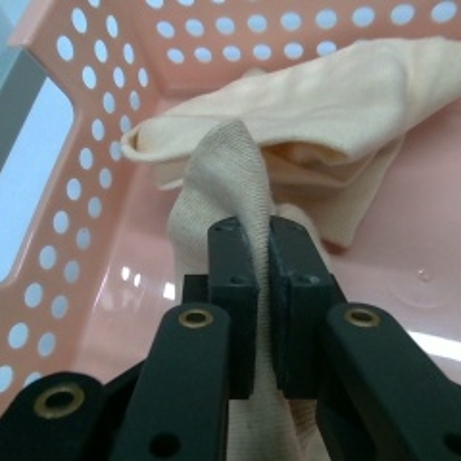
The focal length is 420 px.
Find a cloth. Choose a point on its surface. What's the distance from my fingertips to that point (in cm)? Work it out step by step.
Where the fingertips would meet: at (252, 262), depth ≈ 11.2 cm
Cloth: at (329, 110), depth ≈ 15.7 cm
Ahead = object depth - fingertip depth = 15.7 - 11.2 = 4.5 cm
Right of the fingertips ≈ 3.3 cm
Down from the fingertips ≈ -5.4 cm
Distance = √(ahead² + right² + down²) = √(4.5² + 3.3² + (-5.4)²) = 7.8 cm
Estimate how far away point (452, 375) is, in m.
0.141
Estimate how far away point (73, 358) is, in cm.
17.2
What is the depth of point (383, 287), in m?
0.159
